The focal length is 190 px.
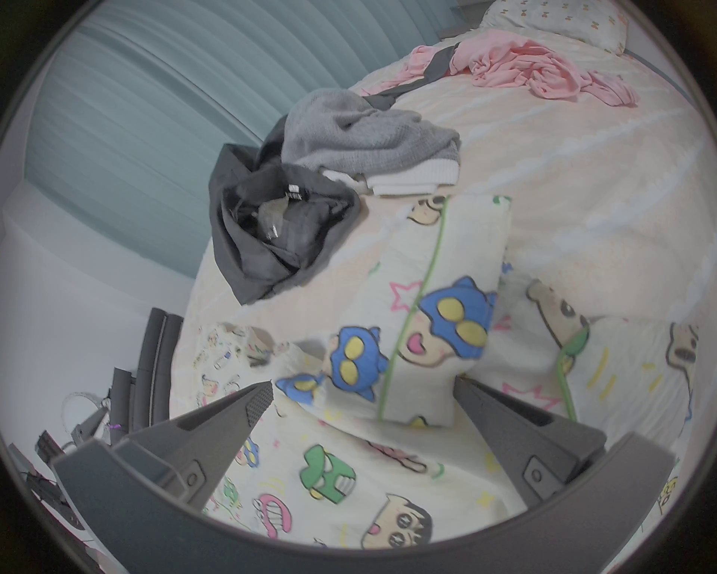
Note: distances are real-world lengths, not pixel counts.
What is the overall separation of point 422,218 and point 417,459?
5.58 inches

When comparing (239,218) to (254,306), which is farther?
(254,306)

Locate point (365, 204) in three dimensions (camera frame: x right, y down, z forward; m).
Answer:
(0.007, -0.083, 0.184)

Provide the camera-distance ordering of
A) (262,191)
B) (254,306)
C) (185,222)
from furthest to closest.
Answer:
(185,222)
(254,306)
(262,191)

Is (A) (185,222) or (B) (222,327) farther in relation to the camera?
(A) (185,222)

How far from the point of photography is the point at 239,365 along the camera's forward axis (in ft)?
0.67

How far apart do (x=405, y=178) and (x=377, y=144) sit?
0.128 ft

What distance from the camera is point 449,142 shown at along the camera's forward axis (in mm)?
135

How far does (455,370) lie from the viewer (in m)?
0.07

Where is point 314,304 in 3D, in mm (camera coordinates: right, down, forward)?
(-40, 16, 177)

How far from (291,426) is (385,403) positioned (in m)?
0.10

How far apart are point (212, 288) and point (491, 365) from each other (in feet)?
1.78

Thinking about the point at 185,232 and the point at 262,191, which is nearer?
the point at 262,191

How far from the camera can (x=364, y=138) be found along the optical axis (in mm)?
149

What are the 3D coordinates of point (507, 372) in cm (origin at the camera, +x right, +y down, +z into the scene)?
(6.0, 3.4, 6.2)

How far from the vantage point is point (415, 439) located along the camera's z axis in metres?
0.08

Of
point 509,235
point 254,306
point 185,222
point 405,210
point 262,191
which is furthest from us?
point 185,222

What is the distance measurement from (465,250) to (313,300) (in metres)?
0.14

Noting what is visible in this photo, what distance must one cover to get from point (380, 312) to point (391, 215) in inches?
3.81

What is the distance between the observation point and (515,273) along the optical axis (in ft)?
0.28

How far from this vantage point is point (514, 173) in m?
0.11

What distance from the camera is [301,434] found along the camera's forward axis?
12.1 centimetres

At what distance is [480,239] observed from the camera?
9.3cm
